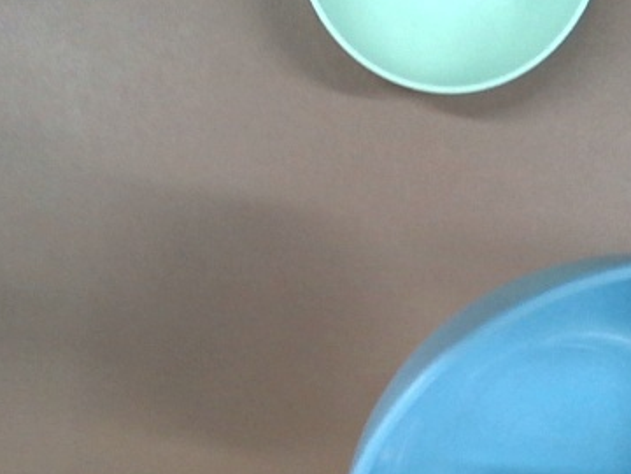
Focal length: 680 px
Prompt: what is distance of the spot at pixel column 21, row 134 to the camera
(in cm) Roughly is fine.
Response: about 38 cm

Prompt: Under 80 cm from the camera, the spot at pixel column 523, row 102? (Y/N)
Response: Y

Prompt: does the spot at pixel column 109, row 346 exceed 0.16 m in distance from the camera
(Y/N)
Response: Y

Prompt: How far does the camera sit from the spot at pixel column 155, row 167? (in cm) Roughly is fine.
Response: about 38 cm

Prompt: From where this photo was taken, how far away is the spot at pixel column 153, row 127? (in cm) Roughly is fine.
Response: about 37 cm

